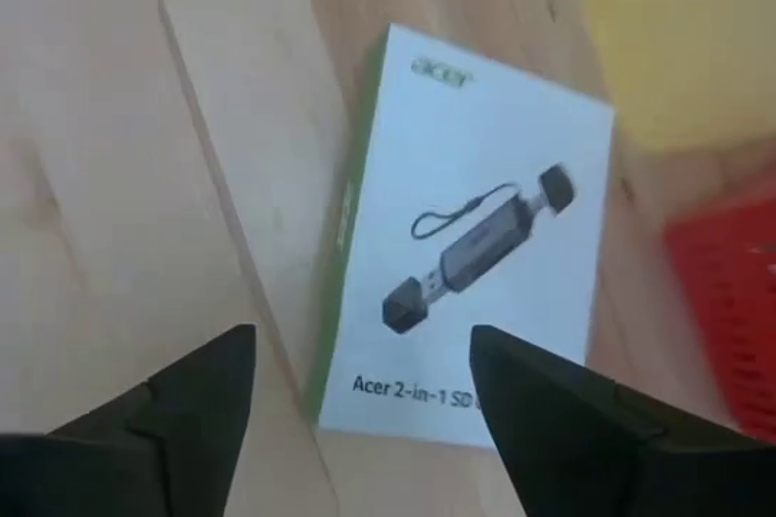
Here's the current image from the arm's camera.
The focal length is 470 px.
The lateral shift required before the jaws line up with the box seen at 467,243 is 3.2 cm to the right.
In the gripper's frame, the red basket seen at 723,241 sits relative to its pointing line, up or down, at 0.6 cm up.
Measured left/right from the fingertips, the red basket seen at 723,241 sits 12.7 cm to the right.
